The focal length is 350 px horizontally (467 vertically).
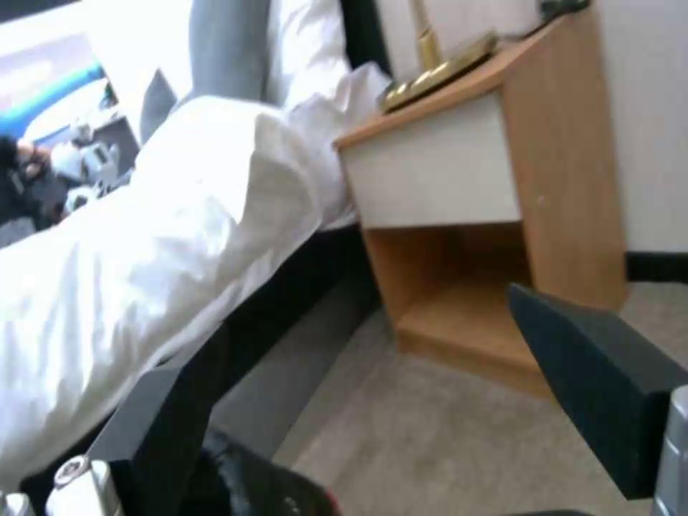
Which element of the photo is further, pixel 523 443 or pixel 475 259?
pixel 475 259

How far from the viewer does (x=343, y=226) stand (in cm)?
84.6

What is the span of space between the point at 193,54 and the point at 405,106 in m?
0.614

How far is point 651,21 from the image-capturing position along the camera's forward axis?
22.35 inches

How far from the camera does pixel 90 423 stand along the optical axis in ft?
1.846

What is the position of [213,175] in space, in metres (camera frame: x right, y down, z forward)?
(-0.239, -0.108, 0.638)

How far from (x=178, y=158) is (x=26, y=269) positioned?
272 mm

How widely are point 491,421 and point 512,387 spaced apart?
7.0cm

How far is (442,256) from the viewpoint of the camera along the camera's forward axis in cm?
94.0

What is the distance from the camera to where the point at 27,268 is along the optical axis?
0.535 m

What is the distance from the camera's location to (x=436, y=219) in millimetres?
630

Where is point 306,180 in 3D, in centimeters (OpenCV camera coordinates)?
(-7.4, -10.7, 68.2)

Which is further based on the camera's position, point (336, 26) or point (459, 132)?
point (336, 26)

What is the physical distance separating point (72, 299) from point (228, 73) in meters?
0.517

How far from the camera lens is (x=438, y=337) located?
2.510ft

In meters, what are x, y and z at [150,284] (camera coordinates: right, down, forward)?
(-0.330, 0.039, 0.595)

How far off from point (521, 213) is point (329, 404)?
0.548m

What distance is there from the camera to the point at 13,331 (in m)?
0.513

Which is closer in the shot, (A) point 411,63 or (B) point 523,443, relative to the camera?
(B) point 523,443

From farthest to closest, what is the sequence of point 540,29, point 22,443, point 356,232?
point 356,232
point 540,29
point 22,443

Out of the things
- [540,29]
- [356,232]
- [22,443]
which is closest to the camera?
[22,443]

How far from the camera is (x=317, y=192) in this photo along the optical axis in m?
0.708

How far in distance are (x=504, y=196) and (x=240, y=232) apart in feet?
1.500
